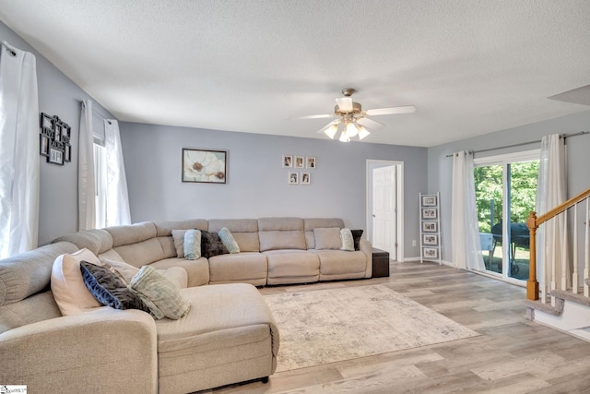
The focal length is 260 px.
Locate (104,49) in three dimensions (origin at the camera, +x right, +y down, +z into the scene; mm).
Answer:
(-1451, -1124, 2006)

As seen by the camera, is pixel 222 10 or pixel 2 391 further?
pixel 222 10

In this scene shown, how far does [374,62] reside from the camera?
6.91 ft

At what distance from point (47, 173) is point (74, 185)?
1.39ft

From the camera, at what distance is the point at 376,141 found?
5129mm

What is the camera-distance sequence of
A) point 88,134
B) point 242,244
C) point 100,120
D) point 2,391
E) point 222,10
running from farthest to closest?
point 242,244
point 100,120
point 88,134
point 222,10
point 2,391

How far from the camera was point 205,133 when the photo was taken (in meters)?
4.39

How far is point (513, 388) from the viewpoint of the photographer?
175 centimetres

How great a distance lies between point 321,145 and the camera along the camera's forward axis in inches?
196

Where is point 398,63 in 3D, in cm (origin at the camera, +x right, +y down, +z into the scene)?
(84, -108, 212)

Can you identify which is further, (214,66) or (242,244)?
(242,244)

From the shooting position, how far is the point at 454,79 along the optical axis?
2428 mm

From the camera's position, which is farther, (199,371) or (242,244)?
(242,244)

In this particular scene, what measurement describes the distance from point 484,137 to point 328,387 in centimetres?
463

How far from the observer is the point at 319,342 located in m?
2.28

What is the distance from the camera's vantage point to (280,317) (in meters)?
2.78

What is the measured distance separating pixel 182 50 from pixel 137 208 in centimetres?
298

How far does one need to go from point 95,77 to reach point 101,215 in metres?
1.59

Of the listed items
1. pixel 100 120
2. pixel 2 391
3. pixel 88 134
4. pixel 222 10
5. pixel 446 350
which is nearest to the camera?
pixel 2 391

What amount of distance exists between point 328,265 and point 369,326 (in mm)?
1461

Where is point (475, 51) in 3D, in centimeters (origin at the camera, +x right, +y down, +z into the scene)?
(134, -108, 196)

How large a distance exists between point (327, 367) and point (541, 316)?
7.87 ft

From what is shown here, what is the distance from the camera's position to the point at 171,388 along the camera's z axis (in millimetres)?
1559
